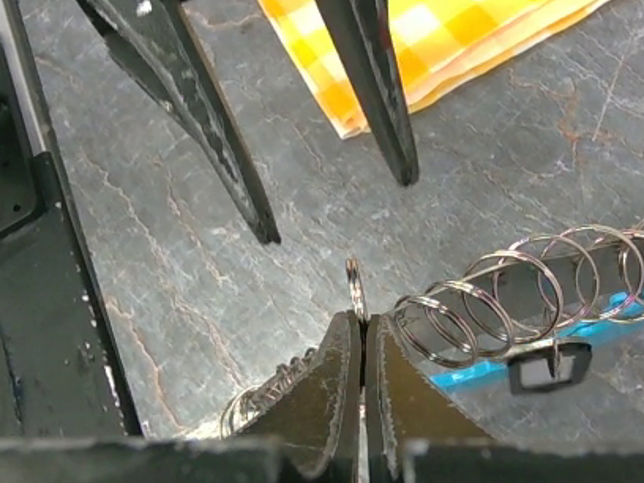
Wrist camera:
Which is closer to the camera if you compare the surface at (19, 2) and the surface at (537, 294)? surface at (537, 294)
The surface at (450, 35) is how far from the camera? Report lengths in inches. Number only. 15.2
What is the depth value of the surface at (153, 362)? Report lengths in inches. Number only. 14.6
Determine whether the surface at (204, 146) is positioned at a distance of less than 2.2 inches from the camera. no
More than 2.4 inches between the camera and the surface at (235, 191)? yes
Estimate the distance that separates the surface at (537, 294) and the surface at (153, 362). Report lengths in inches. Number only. 8.8
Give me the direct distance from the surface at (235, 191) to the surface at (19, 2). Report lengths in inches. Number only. 19.4
